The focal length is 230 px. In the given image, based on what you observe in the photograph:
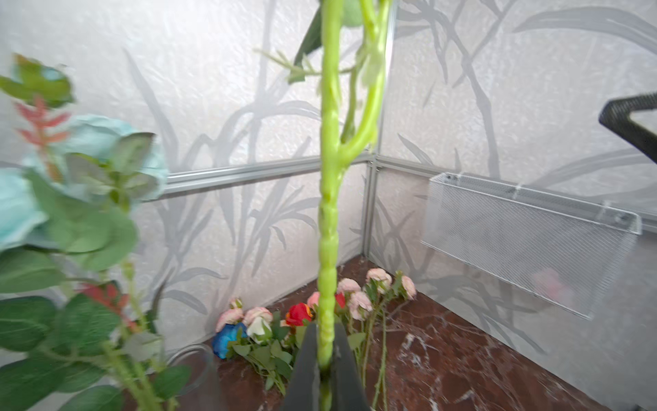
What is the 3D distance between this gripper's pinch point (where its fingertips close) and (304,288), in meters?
0.695

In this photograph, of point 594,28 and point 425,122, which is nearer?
point 594,28

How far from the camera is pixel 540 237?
0.524 meters

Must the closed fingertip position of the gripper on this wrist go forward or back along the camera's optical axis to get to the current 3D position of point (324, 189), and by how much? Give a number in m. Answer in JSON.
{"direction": "back", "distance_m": 0.034}

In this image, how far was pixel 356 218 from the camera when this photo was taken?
0.906m

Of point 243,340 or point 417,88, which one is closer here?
point 243,340

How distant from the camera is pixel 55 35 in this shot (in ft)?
1.070

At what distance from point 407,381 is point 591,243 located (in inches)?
17.94

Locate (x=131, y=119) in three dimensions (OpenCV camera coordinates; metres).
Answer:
(-0.344, -0.140, 0.403)

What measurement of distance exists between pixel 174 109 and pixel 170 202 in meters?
0.174

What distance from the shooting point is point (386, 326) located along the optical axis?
0.633 meters

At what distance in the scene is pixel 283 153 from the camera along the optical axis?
0.620 meters

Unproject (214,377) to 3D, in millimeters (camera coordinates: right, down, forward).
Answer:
(-164, 234, 334)

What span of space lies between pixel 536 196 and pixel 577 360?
37.7 cm

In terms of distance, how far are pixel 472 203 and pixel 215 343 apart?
714 mm

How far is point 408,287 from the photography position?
70.4 cm

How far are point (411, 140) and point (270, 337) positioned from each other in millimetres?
658

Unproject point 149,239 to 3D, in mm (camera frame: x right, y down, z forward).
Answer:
(-366, 67, 473)

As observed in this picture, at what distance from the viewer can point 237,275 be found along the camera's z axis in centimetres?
63.1

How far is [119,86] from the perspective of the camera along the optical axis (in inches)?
15.07

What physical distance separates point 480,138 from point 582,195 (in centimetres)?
22.9

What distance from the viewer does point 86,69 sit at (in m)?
0.354

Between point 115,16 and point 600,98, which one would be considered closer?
point 115,16

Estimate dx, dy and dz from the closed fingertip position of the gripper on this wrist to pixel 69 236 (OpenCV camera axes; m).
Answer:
(-0.158, -0.033, 0.047)

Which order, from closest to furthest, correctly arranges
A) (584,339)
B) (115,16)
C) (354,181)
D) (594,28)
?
1. (115,16)
2. (594,28)
3. (584,339)
4. (354,181)

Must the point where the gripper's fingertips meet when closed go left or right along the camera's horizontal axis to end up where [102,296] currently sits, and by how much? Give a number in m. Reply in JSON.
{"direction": "left", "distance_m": 0.151}

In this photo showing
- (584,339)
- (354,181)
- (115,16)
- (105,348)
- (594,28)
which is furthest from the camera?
(354,181)
